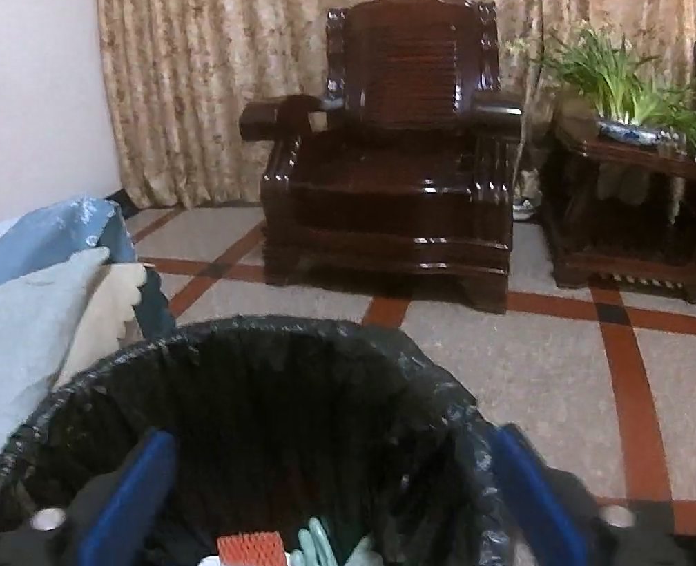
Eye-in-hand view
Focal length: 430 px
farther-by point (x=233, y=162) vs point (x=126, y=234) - 111 centimeters
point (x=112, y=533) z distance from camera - 7 centimeters
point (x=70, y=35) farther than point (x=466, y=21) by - 41 centimeters
